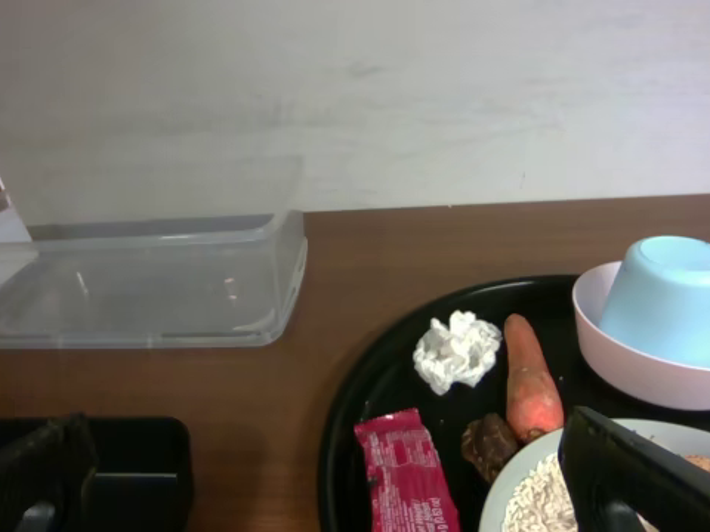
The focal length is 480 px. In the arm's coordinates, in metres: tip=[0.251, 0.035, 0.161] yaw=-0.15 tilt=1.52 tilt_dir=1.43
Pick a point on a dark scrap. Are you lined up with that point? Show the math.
Dark scrap: at (493, 442)
Going straight down, the gripper lands: below the image
Offset right in the image: about 0.078 m
Offset up in the image: about 0.124 m
Image right, in the arm's axes = (cos(yaw), sin(yaw)) = (cos(-0.15), sin(-0.15)) = (0.989, -0.149)
Image up, in the arm's axes = (-sin(yaw), cos(yaw)) = (0.149, 0.989)
Move = offset right * image right + offset up * image up = 0.078 * (0.989, -0.149) + 0.124 * (0.149, 0.989) = (0.096, 0.111) m
New position = tip + move = (0.251, 0.035) + (0.096, 0.111) = (0.347, 0.146) m
Length of the move = sqrt(0.096^2 + 0.111^2) = 0.147 m
Lined up (within 0.02 m)? 0.147 >= 0.02, so no
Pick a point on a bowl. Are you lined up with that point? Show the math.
Bowl: at (685, 383)
Going straight down, the gripper lands: below the image
Offset right in the image: about 0.195 m
Offset up in the image: about 0.146 m
Image right, in the arm's axes = (cos(yaw), sin(yaw)) = (cos(-0.15), sin(-0.15)) = (0.989, -0.149)
Image up, in the arm's axes = (-sin(yaw), cos(yaw)) = (0.149, 0.989)
Move = offset right * image right + offset up * image up = 0.195 * (0.989, -0.149) + 0.146 * (0.149, 0.989) = (0.215, 0.115) m
New position = tip + move = (0.251, 0.035) + (0.215, 0.115) = (0.466, 0.150) m
Length of the move = sqrt(0.215^2 + 0.115^2) = 0.244 m
Lined up (within 0.02 m)? 0.244 >= 0.02, so no
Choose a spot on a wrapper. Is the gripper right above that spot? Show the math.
Wrapper: at (407, 473)
Going straight down, the gripper lands: below the image
Offset right in the image: about 0.028 m
Offset up in the image: about 0.105 m
Image right, in the arm's axes = (cos(yaw), sin(yaw)) = (cos(-0.15), sin(-0.15)) = (0.989, -0.149)
Image up, in the arm's axes = (-sin(yaw), cos(yaw)) = (0.149, 0.989)
Move = offset right * image right + offset up * image up = 0.028 * (0.989, -0.149) + 0.105 * (0.149, 0.989) = (0.043, 0.100) m
New position = tip + move = (0.251, 0.035) + (0.043, 0.100) = (0.294, 0.135) m
Length of the move = sqrt(0.043^2 + 0.100^2) = 0.109 m
Lined up (within 0.02 m)? 0.109 >= 0.02, so no
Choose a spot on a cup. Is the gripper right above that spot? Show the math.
Cup: at (669, 300)
Going straight down, the gripper lands: below the image
Offset right in the image: about 0.192 m
Offset up in the image: about 0.173 m
Image right, in the arm's axes = (cos(yaw), sin(yaw)) = (cos(-0.15), sin(-0.15)) = (0.989, -0.149)
Image up, in the arm's axes = (-sin(yaw), cos(yaw)) = (0.149, 0.989)
Move = offset right * image right + offset up * image up = 0.192 * (0.989, -0.149) + 0.173 * (0.149, 0.989) = (0.216, 0.142) m
New position = tip + move = (0.251, 0.035) + (0.216, 0.142) = (0.467, 0.177) m
Length of the move = sqrt(0.216^2 + 0.142^2) = 0.258 m
Lined up (within 0.02 m)? 0.258 >= 0.02, so no
